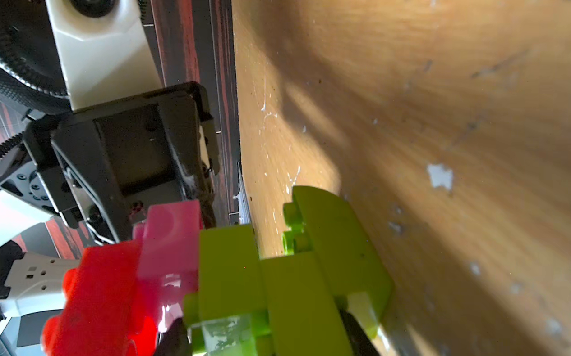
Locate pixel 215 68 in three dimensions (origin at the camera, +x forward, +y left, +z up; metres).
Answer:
(0.652, 0.158, 0.230)

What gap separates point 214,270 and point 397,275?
0.169 feet

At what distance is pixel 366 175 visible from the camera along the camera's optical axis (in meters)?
0.10

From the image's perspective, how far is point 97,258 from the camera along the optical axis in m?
0.09

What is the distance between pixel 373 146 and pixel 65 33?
0.455ft

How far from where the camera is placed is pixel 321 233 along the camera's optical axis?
0.10 meters

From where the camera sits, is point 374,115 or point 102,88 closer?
point 374,115

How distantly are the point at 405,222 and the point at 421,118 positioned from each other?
2.5 cm

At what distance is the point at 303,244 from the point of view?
0.10 metres

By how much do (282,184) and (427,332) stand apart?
0.512 ft

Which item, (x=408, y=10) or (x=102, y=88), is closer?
(x=408, y=10)

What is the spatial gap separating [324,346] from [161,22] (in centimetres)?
65.7

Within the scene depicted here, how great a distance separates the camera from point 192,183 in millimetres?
136

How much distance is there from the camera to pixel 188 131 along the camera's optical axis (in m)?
0.15

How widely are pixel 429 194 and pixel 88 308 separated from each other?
95 millimetres

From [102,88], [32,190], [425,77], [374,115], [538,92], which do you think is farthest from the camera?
[32,190]

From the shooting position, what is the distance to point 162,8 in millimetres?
567

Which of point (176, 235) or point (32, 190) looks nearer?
point (176, 235)

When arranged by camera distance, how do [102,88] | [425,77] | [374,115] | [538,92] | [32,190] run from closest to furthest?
[538,92]
[425,77]
[374,115]
[102,88]
[32,190]

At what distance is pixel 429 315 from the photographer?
0.08 m

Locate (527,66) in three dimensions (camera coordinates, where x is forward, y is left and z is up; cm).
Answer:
(4.8, -3.5, 1.5)

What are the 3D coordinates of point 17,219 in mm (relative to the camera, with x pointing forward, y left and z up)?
(257, 248, -36)

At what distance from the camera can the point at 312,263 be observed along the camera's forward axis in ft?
0.30
